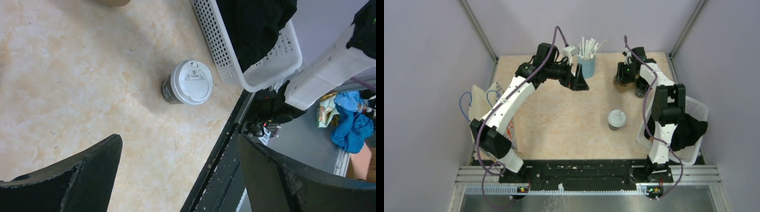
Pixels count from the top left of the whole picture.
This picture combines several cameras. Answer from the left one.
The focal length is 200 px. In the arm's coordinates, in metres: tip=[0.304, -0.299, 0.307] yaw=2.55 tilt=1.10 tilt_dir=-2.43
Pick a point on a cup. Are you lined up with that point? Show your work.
Cup: pixel (188, 83)
Spot straight below the gripper: (112, 144)
Gap right in the image ≈ 0.114 m
Gap up in the image ≈ 0.114 m
Image right, in the arm's axes = (cos(yaw), sin(yaw)) = (cos(2.55), sin(2.55)) = (-0.830, 0.558)
Image up, in the arm's axes = (-sin(yaw), cos(yaw)) = (-0.558, -0.830)
Move = gap right · image right + gap up · image up = 0.114 · (-0.830, 0.558) + 0.114 · (-0.558, -0.830) = (-0.158, -0.031) m
New position = tip + move = (0.304, -0.299) + (-0.158, -0.031) = (0.146, -0.330) m
Length of the move = √((-0.158)² + (-0.031)²) = 0.161 m
Lined up (within 0.02 m)? 0.161 ≥ 0.02, so no
